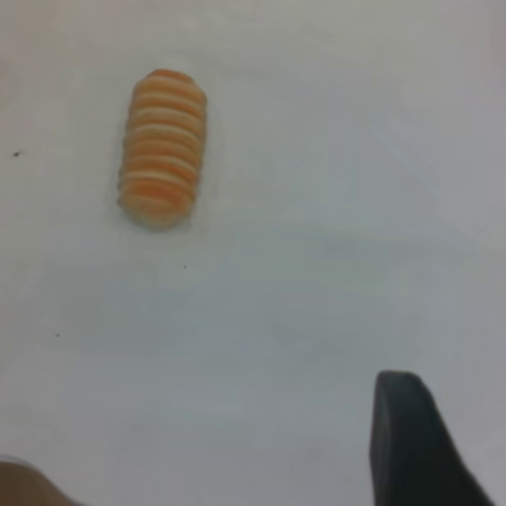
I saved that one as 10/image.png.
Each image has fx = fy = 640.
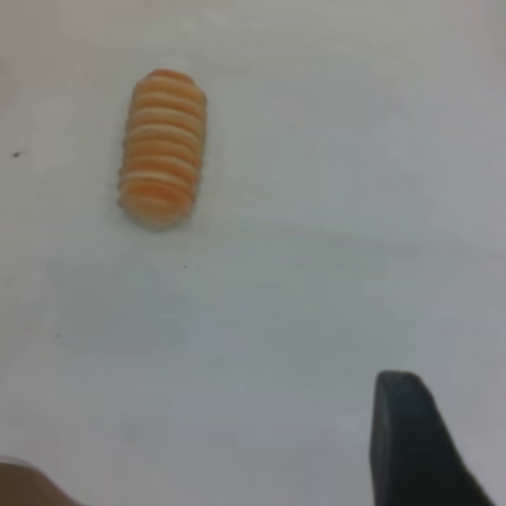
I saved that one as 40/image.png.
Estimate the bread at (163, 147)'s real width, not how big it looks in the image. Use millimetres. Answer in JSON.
{"value_mm": 63}
